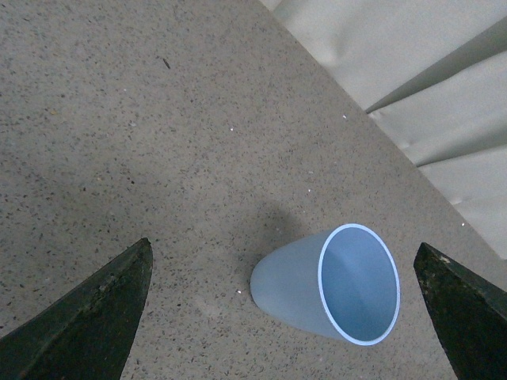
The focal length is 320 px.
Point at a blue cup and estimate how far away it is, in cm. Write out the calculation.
Position in the image: (349, 265)
Opposite edges: (261, 259), (399, 295)
Size in the image = √((399 − 261)² + (295 − 259)²) = 143 px
Physical size ≈ 10.9 cm
Depth = focal length × physical size / size in the image = 320 × 10.9 / 143 = 24.4 cm
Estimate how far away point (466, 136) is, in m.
0.43
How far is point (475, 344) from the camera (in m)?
0.08
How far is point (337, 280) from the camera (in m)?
0.26
